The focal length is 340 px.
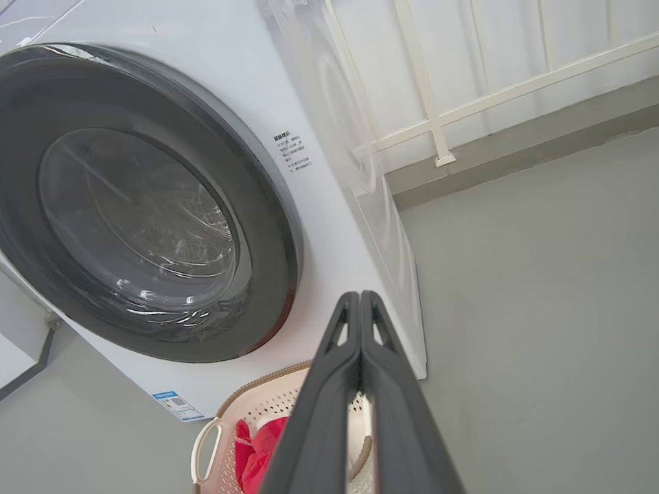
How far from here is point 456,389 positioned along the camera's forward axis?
0.583m

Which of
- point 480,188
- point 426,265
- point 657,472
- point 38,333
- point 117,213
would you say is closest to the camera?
point 657,472

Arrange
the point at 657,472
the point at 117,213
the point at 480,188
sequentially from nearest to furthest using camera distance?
the point at 657,472, the point at 117,213, the point at 480,188

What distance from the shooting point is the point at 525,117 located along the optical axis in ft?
4.349

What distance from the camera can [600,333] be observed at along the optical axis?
54.6cm

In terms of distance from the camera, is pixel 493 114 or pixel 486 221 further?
pixel 493 114

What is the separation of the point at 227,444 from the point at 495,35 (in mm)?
1470

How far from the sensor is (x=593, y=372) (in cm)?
49.6

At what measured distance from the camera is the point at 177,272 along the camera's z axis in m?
0.600

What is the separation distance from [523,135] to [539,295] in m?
0.797

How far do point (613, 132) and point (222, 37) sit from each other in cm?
126.1

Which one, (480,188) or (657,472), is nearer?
(657,472)

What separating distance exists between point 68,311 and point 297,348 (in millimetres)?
391

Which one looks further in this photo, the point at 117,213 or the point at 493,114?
the point at 493,114

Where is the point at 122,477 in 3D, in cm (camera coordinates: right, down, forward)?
(-49.3, 54.5, 76.1)

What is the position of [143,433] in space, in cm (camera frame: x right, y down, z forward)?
(-49.6, 49.7, 86.9)

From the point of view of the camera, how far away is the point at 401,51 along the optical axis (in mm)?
1289

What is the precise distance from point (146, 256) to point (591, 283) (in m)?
0.852

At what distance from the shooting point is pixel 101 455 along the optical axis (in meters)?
0.870

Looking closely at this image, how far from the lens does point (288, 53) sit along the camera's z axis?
1.307 feet

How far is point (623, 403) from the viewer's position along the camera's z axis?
1.438 feet

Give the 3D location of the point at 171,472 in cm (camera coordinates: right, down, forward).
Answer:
(-35.3, 50.0, 71.4)

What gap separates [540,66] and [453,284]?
95.1cm
